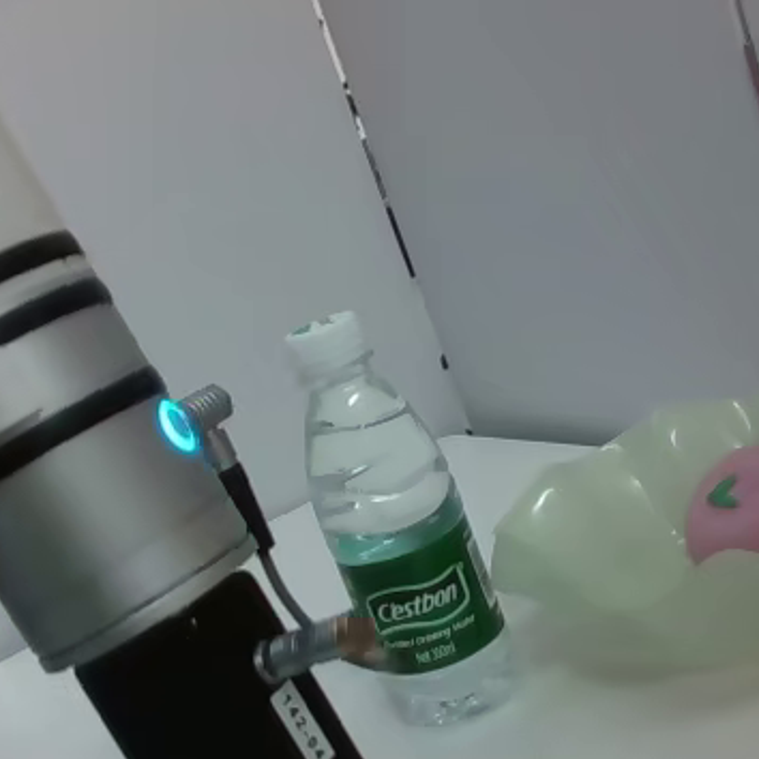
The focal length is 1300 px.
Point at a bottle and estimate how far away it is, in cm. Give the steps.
Location: (384, 498)
Opposite edges: (316, 321), (469, 715)
Apparent size = sqrt((469 - 316)**2 + (715 - 321)**2) = 423 px
Real size ~ 17.9 cm
Distance = focal length * real size / apparent size = 1300 * 17.9 / 423 = 55.0 cm
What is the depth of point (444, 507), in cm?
53.2
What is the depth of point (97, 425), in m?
0.283
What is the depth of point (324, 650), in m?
0.296
